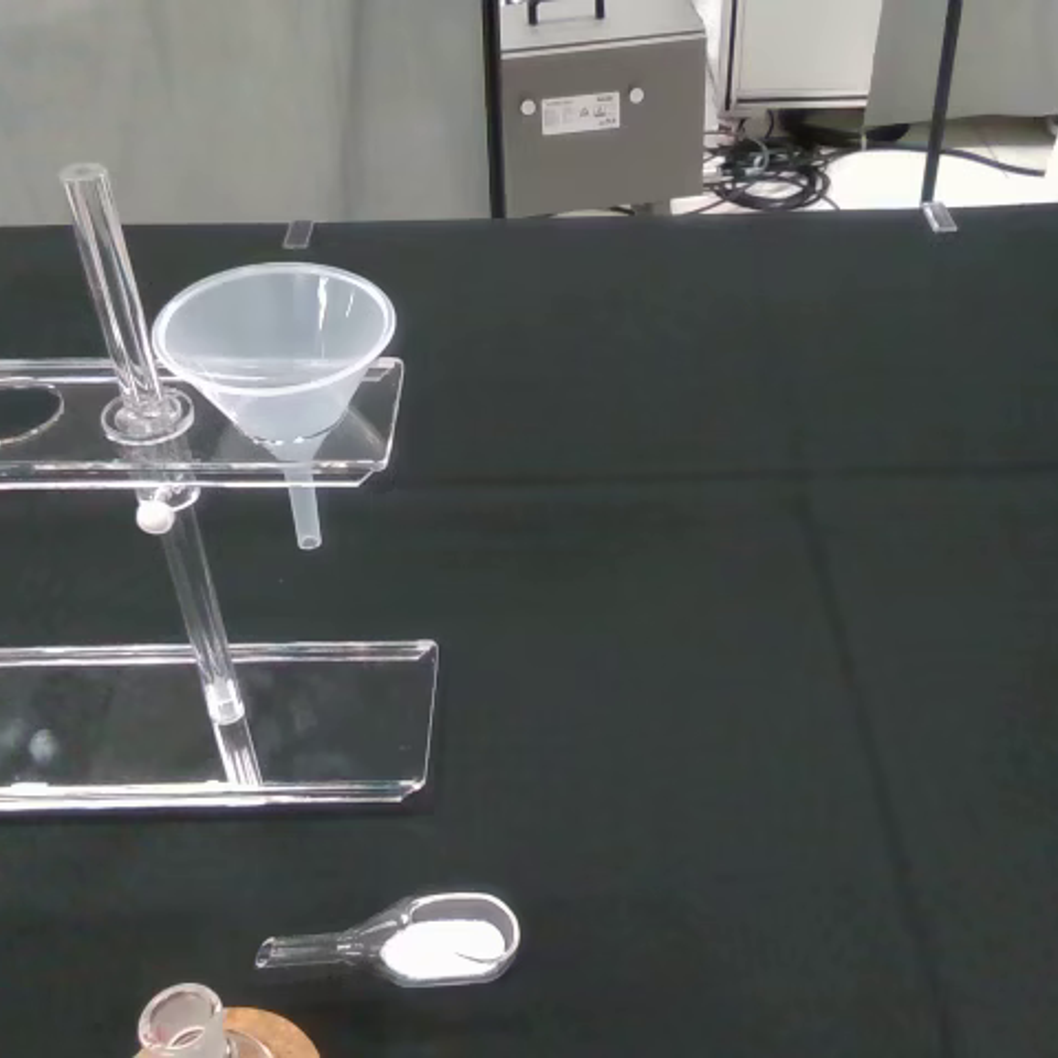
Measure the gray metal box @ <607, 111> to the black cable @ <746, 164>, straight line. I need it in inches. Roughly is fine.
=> 25 inches
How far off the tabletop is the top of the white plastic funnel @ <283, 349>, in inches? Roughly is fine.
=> 9 inches
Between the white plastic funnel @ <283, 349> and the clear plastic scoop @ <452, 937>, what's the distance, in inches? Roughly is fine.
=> 10 inches
